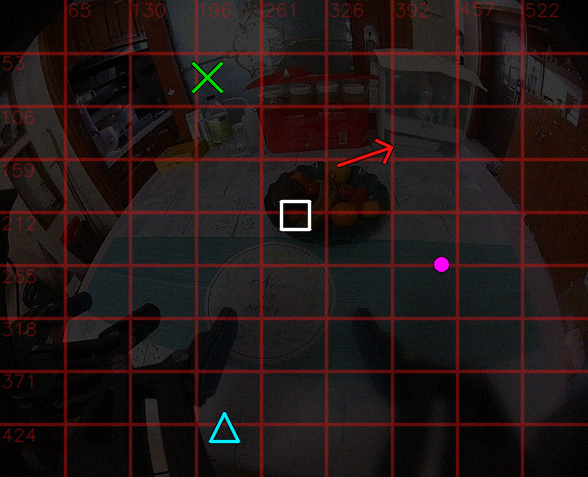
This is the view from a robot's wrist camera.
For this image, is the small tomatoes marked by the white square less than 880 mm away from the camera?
yes

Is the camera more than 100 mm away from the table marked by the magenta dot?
yes

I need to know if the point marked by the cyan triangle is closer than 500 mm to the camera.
yes

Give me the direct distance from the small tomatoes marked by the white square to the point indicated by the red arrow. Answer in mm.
About 379 mm, straight-line.

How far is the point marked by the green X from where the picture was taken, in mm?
576 mm, roughly.

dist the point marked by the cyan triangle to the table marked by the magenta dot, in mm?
It's about 410 mm.

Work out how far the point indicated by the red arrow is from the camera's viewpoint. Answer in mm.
It's 538 mm away.

